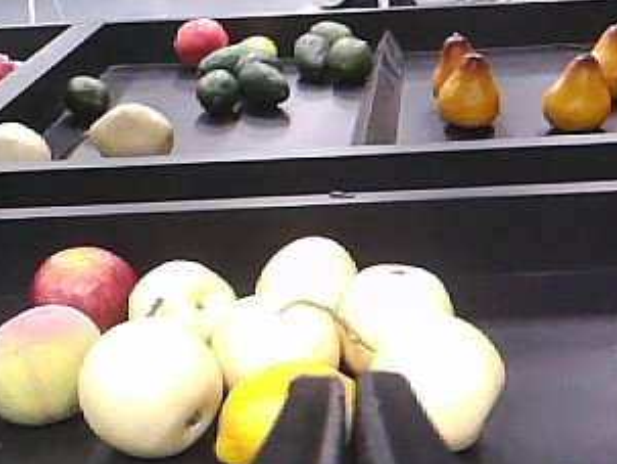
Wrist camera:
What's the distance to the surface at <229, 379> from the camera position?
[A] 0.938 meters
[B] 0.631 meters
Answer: [B]
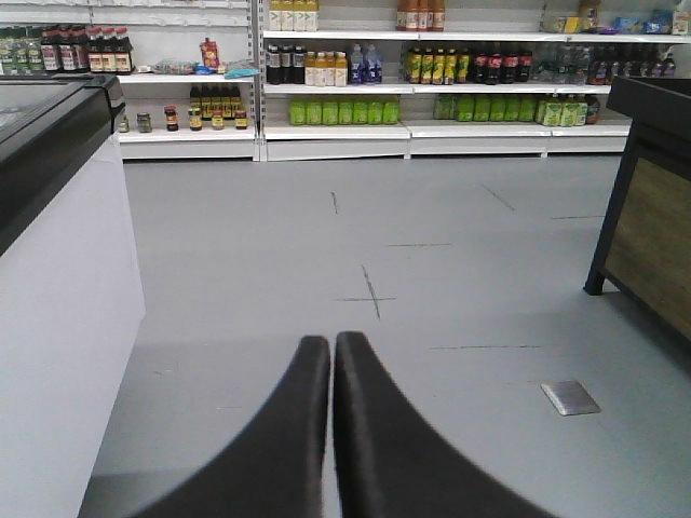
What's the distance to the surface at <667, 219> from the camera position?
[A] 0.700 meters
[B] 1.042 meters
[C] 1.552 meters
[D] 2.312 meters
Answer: [C]
